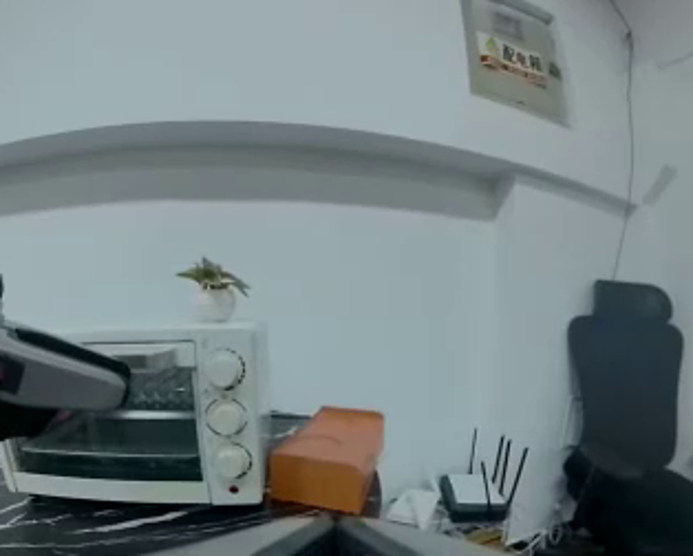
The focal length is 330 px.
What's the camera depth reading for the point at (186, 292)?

891 mm

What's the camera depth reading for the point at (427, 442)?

1023 mm

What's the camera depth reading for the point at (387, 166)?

1062 mm

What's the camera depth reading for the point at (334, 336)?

979 mm

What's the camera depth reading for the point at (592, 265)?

1119 mm

